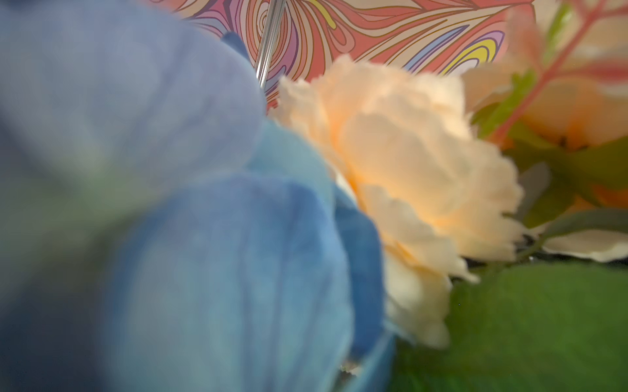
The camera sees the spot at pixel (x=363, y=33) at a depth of 63.2 cm.
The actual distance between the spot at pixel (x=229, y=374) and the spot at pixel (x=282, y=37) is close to 86.6 cm.
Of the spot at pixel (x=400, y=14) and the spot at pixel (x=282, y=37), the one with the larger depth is the spot at pixel (x=282, y=37).
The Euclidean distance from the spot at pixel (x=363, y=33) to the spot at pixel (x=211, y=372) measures 76.5 cm.
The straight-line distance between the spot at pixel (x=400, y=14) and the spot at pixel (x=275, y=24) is 39.6 cm.
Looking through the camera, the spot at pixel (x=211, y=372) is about 4.7 cm away.
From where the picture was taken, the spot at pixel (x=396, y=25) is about 59.7 cm away.
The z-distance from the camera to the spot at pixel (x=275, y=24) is 73.0 cm.
